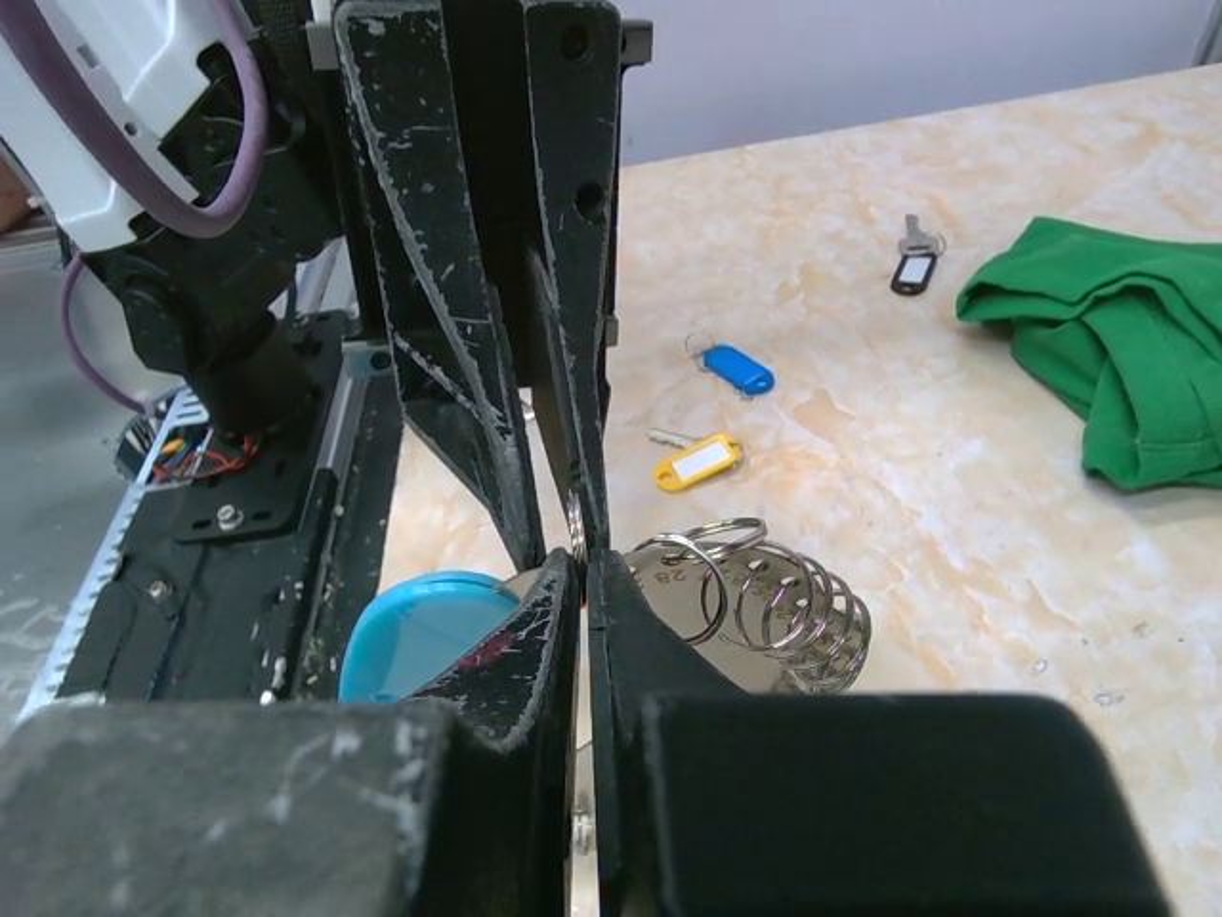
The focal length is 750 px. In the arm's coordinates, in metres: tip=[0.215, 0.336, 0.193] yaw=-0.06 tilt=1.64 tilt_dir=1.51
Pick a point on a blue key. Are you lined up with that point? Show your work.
Blue key: at (728, 362)
Where the gripper would land if lowered straight down: (653, 847)
Offset right in the image ≈ 0.056 m
Offset up in the image ≈ 0.263 m
Image right, in the arm's axes = (cos(yaw), sin(yaw)) = (cos(-0.06), sin(-0.06)) = (0.998, -0.060)
Image up, in the arm's axes = (-sin(yaw), cos(yaw)) = (0.060, 0.998)
Move = offset right · image right + offset up · image up = 0.056 · (0.998, -0.060) + 0.263 · (0.060, 0.998) = (0.072, 0.259) m
Goal = tip + move = (0.215, 0.336) + (0.072, 0.259) = (0.287, 0.595) m
Distance to move = √(0.072² + 0.259²) = 0.269 m
Lined up (within 0.02 m)? 0.269 ≥ 0.02, so no
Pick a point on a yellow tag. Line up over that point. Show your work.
Yellow tag: at (715, 453)
Where the gripper would land if lowered straight down: (653, 847)
Offset right in the image ≈ 0.042 m
Offset up in the image ≈ 0.189 m
Image right, in the arm's axes = (cos(yaw), sin(yaw)) = (cos(-0.06), sin(-0.06)) = (0.998, -0.060)
Image up, in the arm's axes = (-sin(yaw), cos(yaw)) = (0.060, 0.998)
Move = offset right · image right + offset up · image up = 0.042 · (0.998, -0.060) + 0.189 · (0.060, 0.998) = (0.053, 0.186) m
Goal = tip + move = (0.215, 0.336) + (0.053, 0.186) = (0.268, 0.522) m
Distance to move = √(0.053² + 0.186²) = 0.193 m
Lined up to begin with (within 0.02 m)? 0.193 ≥ 0.02, so no
